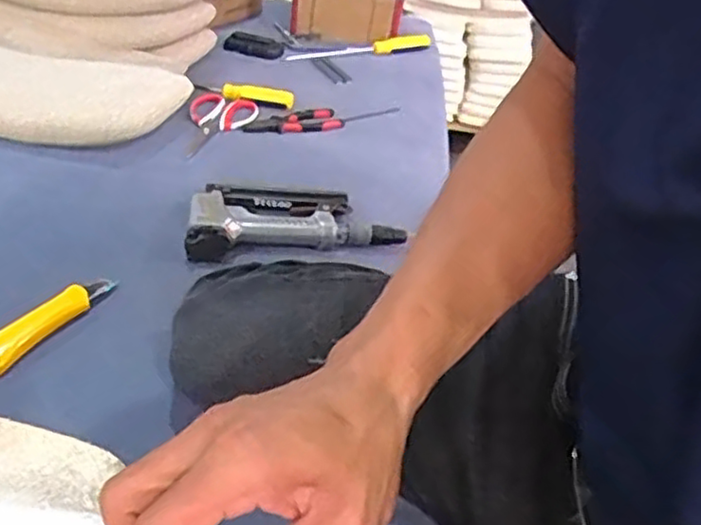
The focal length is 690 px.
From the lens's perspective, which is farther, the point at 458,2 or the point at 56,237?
the point at 458,2

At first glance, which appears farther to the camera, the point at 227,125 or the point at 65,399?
the point at 227,125

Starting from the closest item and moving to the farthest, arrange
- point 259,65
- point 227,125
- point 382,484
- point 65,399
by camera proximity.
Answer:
1. point 382,484
2. point 65,399
3. point 227,125
4. point 259,65

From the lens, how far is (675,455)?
1.094 feet

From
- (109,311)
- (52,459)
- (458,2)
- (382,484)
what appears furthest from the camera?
(458,2)

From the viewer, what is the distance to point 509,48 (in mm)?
2485

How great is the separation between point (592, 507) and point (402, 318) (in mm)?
214

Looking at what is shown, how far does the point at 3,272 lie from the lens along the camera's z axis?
70.5 cm

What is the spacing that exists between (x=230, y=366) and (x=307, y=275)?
0.313 ft

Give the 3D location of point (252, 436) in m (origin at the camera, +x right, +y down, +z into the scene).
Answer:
(-0.037, 0.065, 0.260)

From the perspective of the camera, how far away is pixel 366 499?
26.9cm

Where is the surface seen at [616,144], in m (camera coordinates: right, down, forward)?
(0.112, -0.051, 0.309)

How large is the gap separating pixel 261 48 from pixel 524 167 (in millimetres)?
980

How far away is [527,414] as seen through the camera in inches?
19.96

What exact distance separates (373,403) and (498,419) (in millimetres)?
246

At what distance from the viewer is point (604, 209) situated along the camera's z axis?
330mm

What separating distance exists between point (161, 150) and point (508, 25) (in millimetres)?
1810

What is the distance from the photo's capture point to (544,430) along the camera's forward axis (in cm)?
50.2

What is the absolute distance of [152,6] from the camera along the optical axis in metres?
1.01

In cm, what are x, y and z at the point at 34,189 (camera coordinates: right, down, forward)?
(-39.2, -9.1, 82.2)

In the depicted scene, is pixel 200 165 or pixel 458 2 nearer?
pixel 200 165

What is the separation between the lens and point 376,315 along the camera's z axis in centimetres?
33.9

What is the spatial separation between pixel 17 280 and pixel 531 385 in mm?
514
